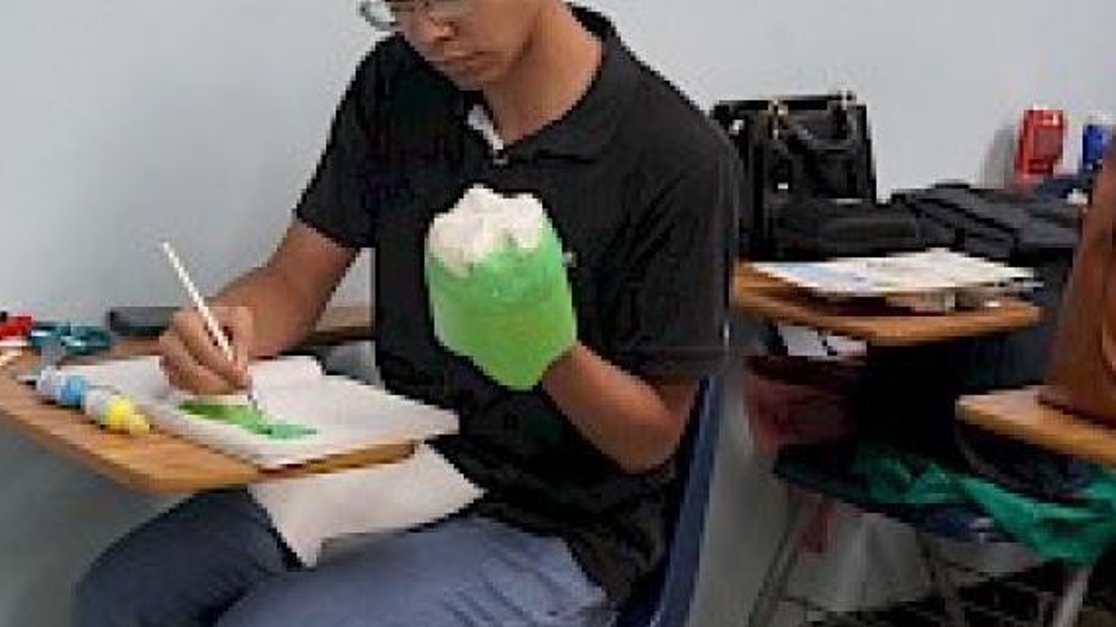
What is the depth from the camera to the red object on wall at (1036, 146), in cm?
281.8
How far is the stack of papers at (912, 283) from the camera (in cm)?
204.7
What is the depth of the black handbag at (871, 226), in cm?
221.1
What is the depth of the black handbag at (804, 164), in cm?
234.2
